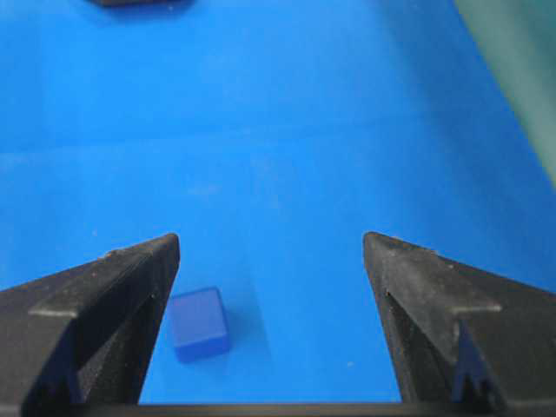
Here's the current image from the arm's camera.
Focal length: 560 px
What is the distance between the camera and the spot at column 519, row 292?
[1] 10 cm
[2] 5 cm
[1] 10 cm
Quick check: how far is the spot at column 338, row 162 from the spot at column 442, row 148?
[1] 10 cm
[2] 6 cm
[1] 10 cm
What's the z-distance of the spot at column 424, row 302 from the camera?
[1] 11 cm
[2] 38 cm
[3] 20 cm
[1] 11 cm
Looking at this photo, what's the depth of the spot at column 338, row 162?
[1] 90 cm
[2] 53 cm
[2] 53 cm
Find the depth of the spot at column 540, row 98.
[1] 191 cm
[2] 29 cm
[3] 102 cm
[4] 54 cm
[4] 54 cm
